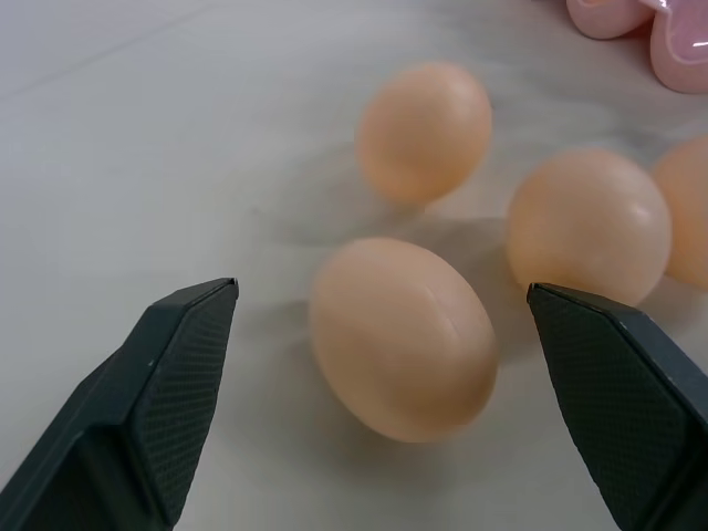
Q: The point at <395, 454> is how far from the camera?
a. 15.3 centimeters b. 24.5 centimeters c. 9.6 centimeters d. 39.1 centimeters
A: c.
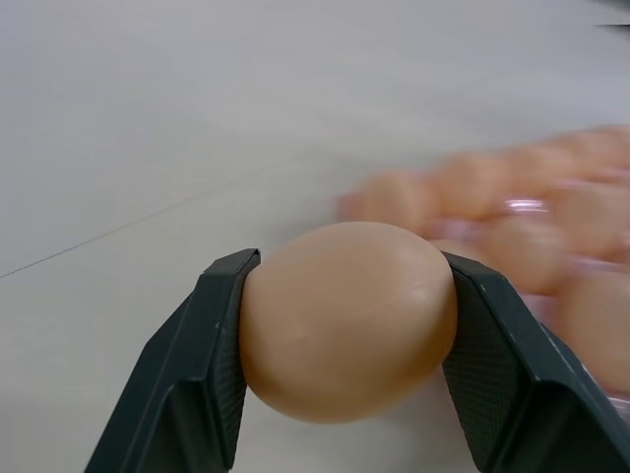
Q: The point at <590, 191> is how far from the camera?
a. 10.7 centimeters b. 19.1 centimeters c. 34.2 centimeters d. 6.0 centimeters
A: b.
